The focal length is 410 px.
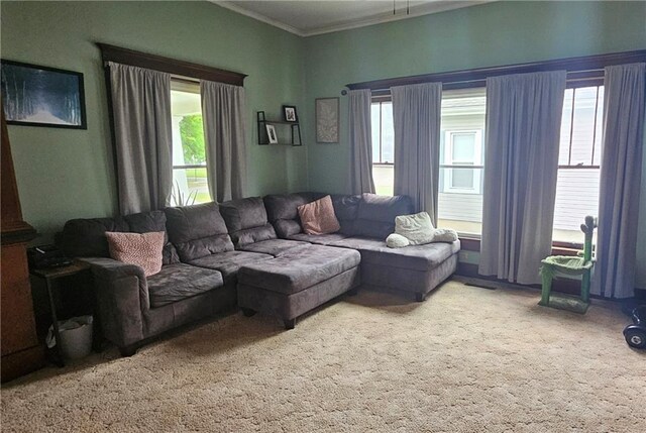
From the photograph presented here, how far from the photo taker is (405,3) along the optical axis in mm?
4418

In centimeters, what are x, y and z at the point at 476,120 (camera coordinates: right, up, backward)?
(186, 116, -498)

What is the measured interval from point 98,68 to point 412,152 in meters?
3.21

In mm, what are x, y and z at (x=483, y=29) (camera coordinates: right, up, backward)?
(1654, 1918, -4223)

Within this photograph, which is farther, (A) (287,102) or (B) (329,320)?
(A) (287,102)

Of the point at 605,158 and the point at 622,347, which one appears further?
the point at 605,158

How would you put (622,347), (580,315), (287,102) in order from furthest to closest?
(287,102)
(580,315)
(622,347)

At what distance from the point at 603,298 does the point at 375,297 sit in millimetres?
2105

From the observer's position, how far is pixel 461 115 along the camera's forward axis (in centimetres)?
496

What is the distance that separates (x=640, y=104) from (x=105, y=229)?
15.0 ft

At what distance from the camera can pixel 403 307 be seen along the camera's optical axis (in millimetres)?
3740

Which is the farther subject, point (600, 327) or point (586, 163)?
point (586, 163)

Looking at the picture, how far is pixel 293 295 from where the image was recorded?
324cm

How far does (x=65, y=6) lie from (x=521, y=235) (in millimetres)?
4504

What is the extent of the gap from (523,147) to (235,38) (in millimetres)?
3280

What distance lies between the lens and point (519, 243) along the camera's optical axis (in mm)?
4199

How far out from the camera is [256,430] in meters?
2.09

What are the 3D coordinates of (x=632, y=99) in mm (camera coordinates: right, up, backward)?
(2653, 1004, -3525)

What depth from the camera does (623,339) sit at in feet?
9.89

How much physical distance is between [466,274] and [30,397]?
13.1ft

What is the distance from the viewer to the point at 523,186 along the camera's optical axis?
410 cm

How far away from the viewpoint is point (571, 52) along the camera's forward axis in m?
3.79

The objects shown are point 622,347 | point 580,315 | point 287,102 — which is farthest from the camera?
point 287,102
